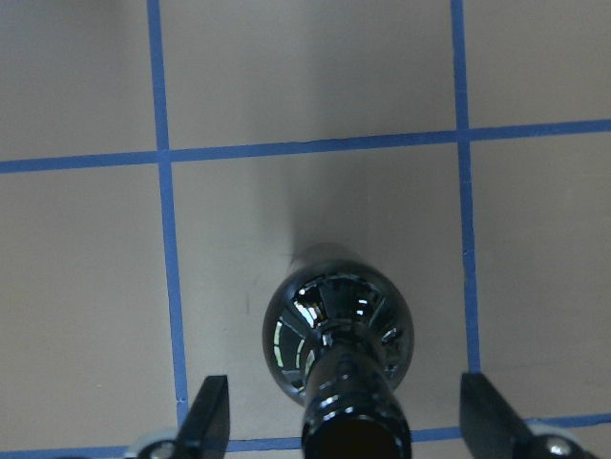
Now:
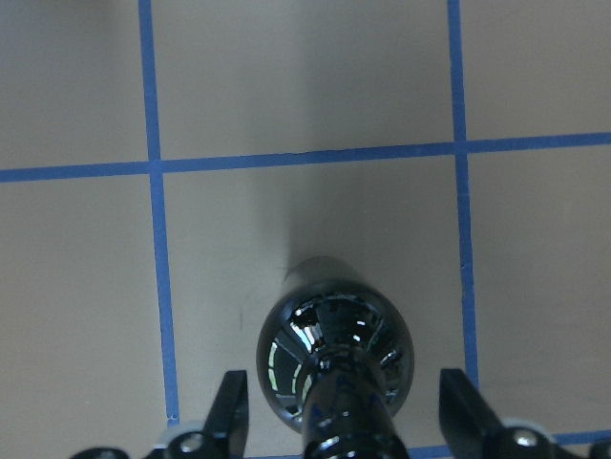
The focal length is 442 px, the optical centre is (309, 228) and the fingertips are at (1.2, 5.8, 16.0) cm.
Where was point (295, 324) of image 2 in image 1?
[299, 303]
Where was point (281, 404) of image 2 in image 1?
[286, 379]
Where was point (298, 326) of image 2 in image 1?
[302, 305]
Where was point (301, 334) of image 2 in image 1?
[304, 311]
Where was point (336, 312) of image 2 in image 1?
[339, 290]
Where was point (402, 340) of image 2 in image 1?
[402, 319]
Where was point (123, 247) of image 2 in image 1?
[133, 235]
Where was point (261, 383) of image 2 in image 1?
[267, 361]
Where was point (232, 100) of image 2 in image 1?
[239, 91]
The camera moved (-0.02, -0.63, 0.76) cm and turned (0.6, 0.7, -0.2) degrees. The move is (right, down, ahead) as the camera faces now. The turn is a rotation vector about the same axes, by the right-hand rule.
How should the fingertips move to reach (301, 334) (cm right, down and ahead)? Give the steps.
Match in image 1: (304, 311)
Lens distortion: small
Corrected for the turn = (304, 311) rotated by (-0.6, -0.7, 0.2) degrees = (298, 316)
Disparity in y = 316 - 334 = -18 px
Pixels from centre = 316 - 228 = 88 px
Depth = (focal length · move down - pixels from centre · move ahead) / disparity = (442 · (-0.63) - 88 · 0.76) / (-18) = (-278.46 - 66.88) / (-18) = -345.34 / (-18) = 19.2 cm
Right of the camera = (x - centre x) · depth / focal length = (301 - 309) · 19.2 / 442 = -0.3 cm
Down from the camera = (y - centre y) · depth / focal length = (334 - 228) · 19.2 / 442 = 4.6 cm
From the fingertips = (right, down, depth) - fingertips = (-0.3, 4.6, 19.2) - (1.2, 5.8, 16.0) = (-1.5, -1.2, 3.2) cm
If I closed now, would that point be between the fingertips? no
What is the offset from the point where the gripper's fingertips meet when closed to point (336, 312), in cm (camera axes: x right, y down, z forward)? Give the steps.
Match in image 1: (339, 290)
Lens distortion: small
Corrected for the turn = (339, 290) rotated by (-0.6, -0.7, 0.2) degrees = (333, 295)
Disparity in y = 295 - 312 = -17 px
Pixels from centre = 295 - 228 = 67 px
Depth = (focal length · move down - pixels from centre · move ahead) / disparity = (442 · (-0.63) - 67 · 0.76) / (-17) = (-278.46 - 50.92) / (-17) = -329.38 / (-17) = 19.4 cm
Right of the camera = (x - centre x) · depth / focal length = (336 - 309) · 19.4 / 442 = 1.2 cm
Down from the camera = (y - centre y) · depth / focal length = (312 - 228) · 19.4 / 442 = 3.7 cm
From the fingertips = (right, down, depth) - fingertips = (1.2, 3.7, 19.4) - (1.2, 5.8, 16.0) = (0.0, -2.1, 3.4) cm
If I closed now, would that point be between the fingertips? no
